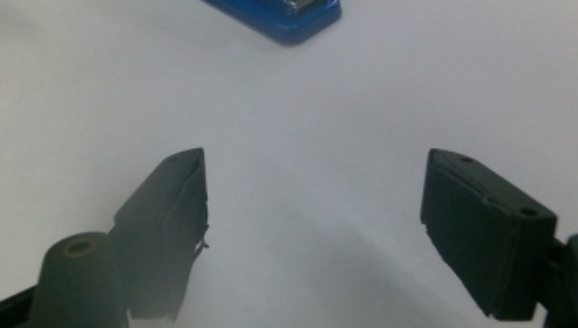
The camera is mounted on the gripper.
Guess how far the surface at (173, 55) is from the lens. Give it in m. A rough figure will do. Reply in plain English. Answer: The estimated depth of the surface at (173, 55) from the camera is 0.21 m.
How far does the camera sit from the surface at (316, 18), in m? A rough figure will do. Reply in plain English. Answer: From where the picture was taken, the surface at (316, 18) is about 0.20 m away.
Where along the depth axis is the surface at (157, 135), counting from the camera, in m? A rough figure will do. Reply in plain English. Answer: The surface at (157, 135) has a depth from the camera of 0.17 m.
